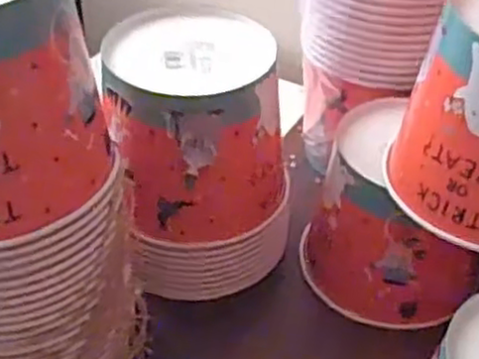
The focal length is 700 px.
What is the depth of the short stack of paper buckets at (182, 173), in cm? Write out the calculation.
Edge pixels: (184, 10), (209, 301)
Actual size ≈ 23.9 cm
Apparent size = √((209 - 184)² + (301 - 10)²) = 292 px
Depth = focal length × actual size / apparent size = 700 × 23.9 / 292 = 57.3 cm
